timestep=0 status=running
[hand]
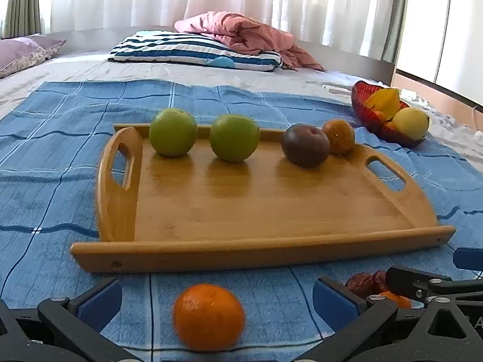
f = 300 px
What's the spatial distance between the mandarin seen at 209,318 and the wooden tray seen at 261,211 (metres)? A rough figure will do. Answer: Between the mandarin seen at 209,318 and the wooden tray seen at 261,211, the distance is 0.15 metres.
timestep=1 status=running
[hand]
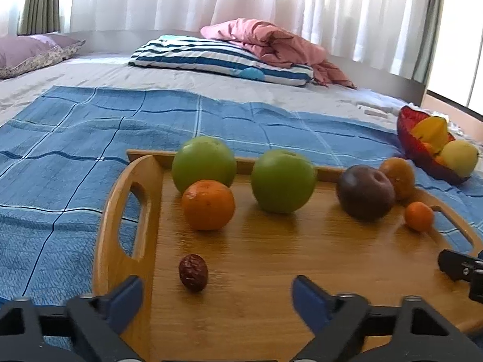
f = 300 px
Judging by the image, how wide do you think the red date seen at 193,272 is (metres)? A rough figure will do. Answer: The real-world width of the red date seen at 193,272 is close to 0.02 metres.
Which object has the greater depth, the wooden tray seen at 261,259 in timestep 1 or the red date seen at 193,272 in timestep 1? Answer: Out of the wooden tray seen at 261,259 in timestep 1 and the red date seen at 193,272 in timestep 1, the one further from the camera is the wooden tray.
